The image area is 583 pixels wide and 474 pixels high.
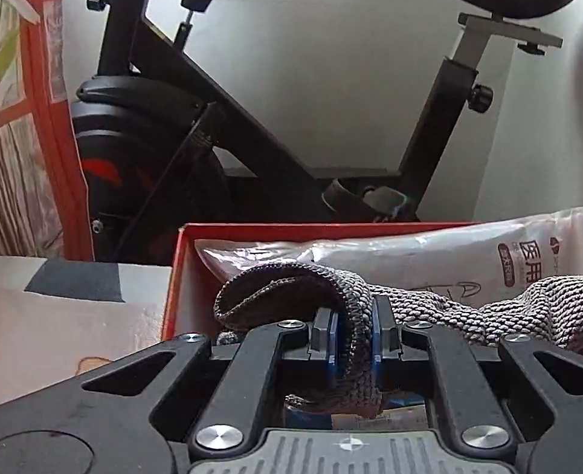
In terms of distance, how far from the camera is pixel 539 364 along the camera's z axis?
75 millimetres

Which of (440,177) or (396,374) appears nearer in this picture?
(396,374)

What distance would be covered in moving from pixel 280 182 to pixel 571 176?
555 millimetres

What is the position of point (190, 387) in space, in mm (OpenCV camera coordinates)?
(-20, 29, 83)

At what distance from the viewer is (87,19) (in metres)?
0.864

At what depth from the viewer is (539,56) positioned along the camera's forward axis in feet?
2.675

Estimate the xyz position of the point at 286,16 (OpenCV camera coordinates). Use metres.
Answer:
(-0.021, -0.479, 0.905)

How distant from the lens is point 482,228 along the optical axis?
28.4cm

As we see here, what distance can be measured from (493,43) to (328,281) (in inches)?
40.60

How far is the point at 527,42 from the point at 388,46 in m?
0.350

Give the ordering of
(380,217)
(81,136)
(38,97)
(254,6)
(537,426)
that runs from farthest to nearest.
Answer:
(254,6)
(81,136)
(380,217)
(38,97)
(537,426)

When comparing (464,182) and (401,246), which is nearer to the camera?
(401,246)

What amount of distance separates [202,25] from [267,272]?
93.3 centimetres

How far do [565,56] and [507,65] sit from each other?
0.240m

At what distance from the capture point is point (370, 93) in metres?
0.995

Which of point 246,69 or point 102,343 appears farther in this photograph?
point 246,69

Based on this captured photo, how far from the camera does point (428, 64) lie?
0.951m

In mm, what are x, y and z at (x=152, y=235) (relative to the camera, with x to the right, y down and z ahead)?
(-265, 1, 831)

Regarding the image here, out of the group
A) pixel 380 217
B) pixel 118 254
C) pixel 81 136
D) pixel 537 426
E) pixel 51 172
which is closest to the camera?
pixel 537 426

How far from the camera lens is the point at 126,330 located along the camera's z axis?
0.364 m

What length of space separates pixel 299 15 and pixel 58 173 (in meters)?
0.614

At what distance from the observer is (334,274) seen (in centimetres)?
13.4

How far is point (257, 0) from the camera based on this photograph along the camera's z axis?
0.886 meters
